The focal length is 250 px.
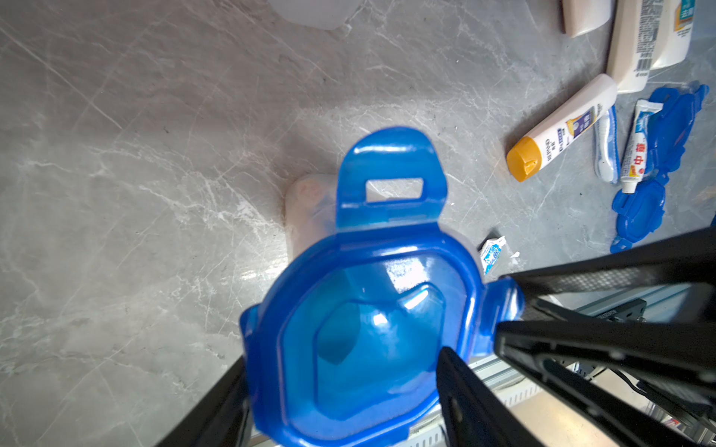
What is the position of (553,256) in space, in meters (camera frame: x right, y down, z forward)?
(0.276, 0.047, 0.339)

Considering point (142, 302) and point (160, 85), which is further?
point (142, 302)

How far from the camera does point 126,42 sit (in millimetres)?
151

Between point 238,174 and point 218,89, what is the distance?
0.180 feet

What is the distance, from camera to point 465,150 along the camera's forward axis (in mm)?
247

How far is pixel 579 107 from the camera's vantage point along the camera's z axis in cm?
24.4

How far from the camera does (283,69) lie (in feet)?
0.590

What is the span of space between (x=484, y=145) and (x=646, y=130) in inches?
9.39

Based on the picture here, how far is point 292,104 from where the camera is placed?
0.188 m

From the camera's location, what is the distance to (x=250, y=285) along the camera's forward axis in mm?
218

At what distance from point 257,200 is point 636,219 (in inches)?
20.15

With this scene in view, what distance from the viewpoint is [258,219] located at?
204 mm

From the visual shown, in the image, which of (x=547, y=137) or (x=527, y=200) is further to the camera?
(x=527, y=200)

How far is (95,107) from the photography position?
155mm

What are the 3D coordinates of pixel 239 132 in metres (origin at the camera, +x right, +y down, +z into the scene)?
(-0.080, -0.060, 0.182)

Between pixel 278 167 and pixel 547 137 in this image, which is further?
pixel 547 137

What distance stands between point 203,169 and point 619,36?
0.408 metres

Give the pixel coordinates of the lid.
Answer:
(368,329)
